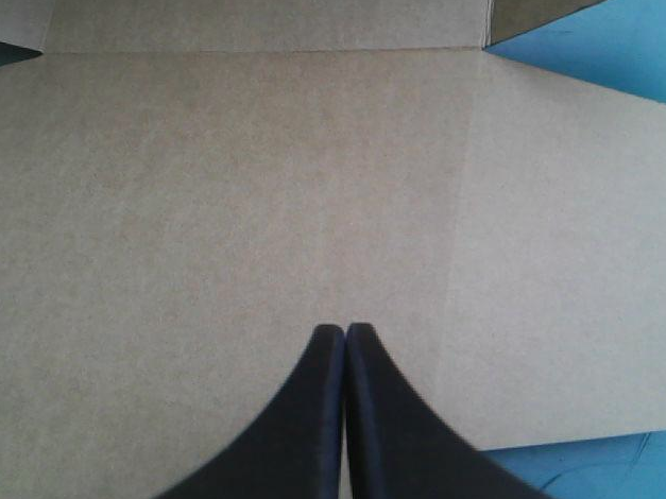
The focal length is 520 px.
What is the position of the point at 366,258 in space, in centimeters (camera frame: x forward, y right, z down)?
(24.6, 1.6, 0.4)

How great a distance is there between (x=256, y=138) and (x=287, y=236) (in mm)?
59

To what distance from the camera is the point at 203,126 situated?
28.2cm

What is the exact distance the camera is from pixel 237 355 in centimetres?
23.6

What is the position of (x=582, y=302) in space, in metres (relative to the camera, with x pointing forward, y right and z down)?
(0.229, 0.107, 0.022)

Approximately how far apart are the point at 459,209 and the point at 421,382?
83 mm

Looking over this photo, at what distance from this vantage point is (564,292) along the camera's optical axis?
0.758ft

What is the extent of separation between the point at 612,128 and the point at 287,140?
162 millimetres

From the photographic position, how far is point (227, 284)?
0.816 ft

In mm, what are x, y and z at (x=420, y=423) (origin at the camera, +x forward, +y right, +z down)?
(80, 13, 26)

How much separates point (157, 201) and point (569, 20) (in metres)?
0.242

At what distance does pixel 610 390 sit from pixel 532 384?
3.0 cm

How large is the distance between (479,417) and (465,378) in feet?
0.052

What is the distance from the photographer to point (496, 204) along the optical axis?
24.9 centimetres

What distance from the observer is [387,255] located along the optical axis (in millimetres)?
246

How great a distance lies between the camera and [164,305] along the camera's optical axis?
24.9 cm

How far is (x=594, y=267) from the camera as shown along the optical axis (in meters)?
0.234

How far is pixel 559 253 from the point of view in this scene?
9.34 inches
